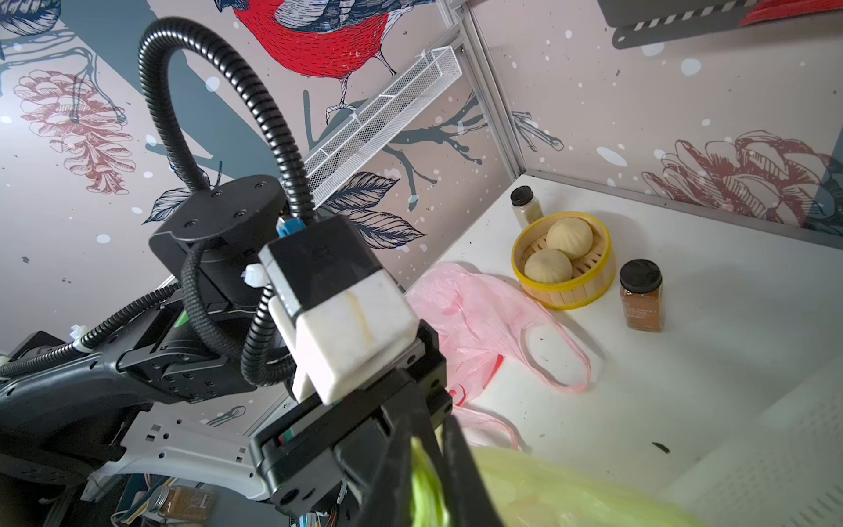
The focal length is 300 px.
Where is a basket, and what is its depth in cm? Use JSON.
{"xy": [575, 293], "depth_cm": 47.7}
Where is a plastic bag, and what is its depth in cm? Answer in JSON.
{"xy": [478, 313], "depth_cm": 57.8}
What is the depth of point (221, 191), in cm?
16.8
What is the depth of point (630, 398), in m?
0.39
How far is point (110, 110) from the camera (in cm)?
45.9
